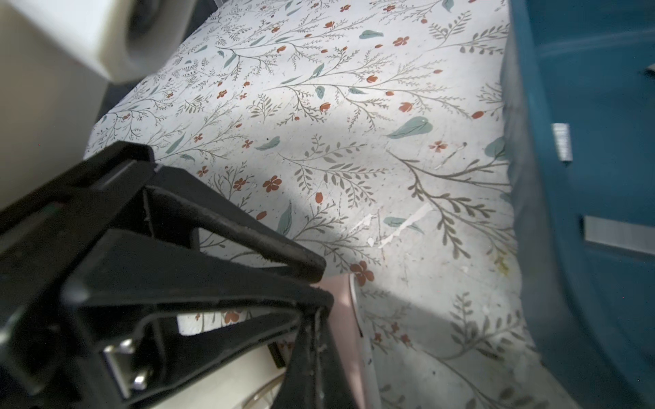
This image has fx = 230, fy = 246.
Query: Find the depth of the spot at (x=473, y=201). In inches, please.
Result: The spot at (x=473, y=201) sits 5.4 in from the camera.
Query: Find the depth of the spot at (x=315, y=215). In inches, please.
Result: The spot at (x=315, y=215) sits 6.7 in from the camera.
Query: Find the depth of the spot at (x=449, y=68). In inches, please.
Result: The spot at (x=449, y=68) sits 8.0 in from the camera.
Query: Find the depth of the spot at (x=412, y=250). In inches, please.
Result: The spot at (x=412, y=250) sits 5.3 in from the camera.
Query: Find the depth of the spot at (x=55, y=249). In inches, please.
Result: The spot at (x=55, y=249) sits 2.3 in from the camera.
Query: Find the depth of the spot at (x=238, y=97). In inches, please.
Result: The spot at (x=238, y=97) sits 11.8 in from the camera.
